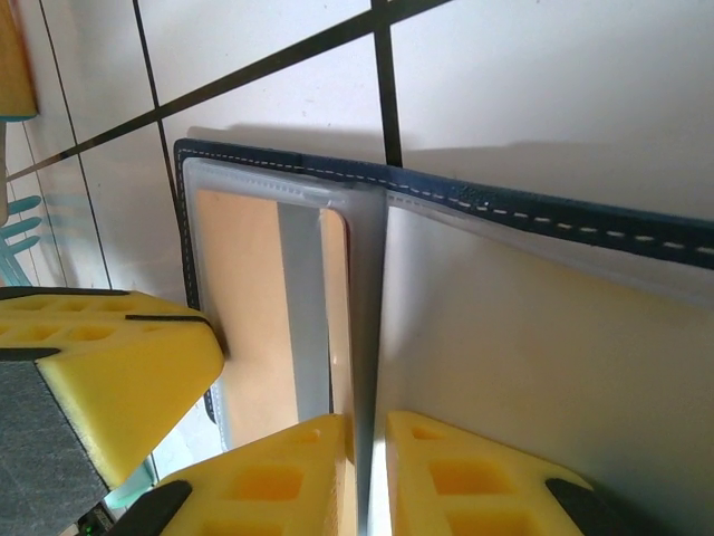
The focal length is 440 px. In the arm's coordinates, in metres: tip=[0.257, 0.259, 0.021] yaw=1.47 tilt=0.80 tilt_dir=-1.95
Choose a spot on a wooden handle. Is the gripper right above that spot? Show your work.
Wooden handle: at (16, 86)
Where the gripper would land: (367, 434)
Offset right in the picture ≈ -0.249 m
Offset up in the picture ≈ 0.097 m
Picture right, in the arm's axes = (cos(yaw), sin(yaw)) = (cos(1.47), sin(1.47)) = (0.101, 0.995)
Picture up, in the arm's axes = (-sin(yaw), cos(yaw)) = (-0.995, 0.101)
Move = offset right * picture right + offset up * picture up = -0.249 * (0.101, 0.995) + 0.097 * (-0.995, 0.101) = (-0.122, -0.238) m
Goal = tip + move = (0.257, 0.259) + (-0.122, -0.238) = (0.135, 0.021) m
Distance to move = sqrt((-0.122)^2 + (-0.238)^2) = 0.267 m
Lined up (within 0.02 m)? 0.267 >= 0.02, so no
